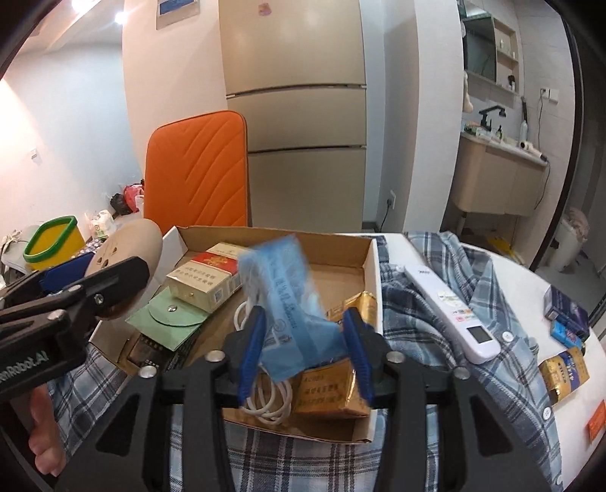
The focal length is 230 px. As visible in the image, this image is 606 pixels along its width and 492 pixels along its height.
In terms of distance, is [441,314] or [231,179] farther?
[231,179]

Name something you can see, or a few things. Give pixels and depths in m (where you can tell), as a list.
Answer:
- blurred blue tissue pack [280,287]: 0.109 m
- white cable [273,401]
- plaid shirt [416,302]: 0.190 m
- table [526,278]

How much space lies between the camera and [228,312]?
21.3 cm

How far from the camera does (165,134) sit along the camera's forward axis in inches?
17.90

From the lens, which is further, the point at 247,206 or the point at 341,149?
the point at 341,149

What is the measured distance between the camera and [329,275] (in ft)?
0.799

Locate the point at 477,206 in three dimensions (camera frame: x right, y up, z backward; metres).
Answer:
(0.991, 0.263, -1.025)

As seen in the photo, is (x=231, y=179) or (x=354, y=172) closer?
(x=231, y=179)

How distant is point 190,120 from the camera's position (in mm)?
429

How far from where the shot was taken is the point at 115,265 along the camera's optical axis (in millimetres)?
89

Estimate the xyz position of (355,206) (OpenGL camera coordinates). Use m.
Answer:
(0.236, 0.204, -0.993)

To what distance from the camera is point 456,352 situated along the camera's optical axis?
0.137 m

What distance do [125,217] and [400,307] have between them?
3.047 m

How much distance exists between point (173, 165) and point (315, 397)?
0.564 metres

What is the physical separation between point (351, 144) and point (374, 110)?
616 millimetres

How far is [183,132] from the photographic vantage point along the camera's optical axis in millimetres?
437

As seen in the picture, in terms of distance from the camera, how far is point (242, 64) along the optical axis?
61.6 cm

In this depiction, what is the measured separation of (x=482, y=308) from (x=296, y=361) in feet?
0.668
